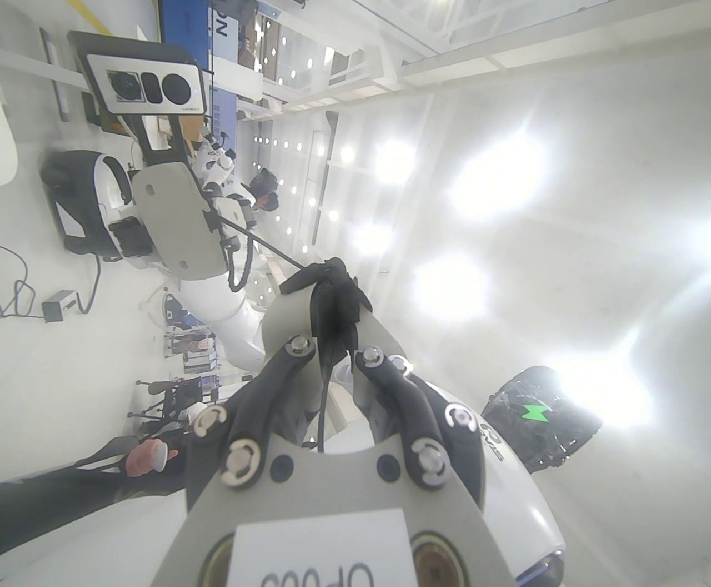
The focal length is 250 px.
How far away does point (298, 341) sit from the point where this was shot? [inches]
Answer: Around 3.7 in
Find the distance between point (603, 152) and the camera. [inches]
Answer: Around 108.6 in
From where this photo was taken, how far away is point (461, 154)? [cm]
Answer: Around 389.2 cm
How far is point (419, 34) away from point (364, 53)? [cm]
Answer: Around 100.5 cm
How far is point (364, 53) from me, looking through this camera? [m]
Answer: Around 4.731 m
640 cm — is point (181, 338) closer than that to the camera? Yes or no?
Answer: Yes
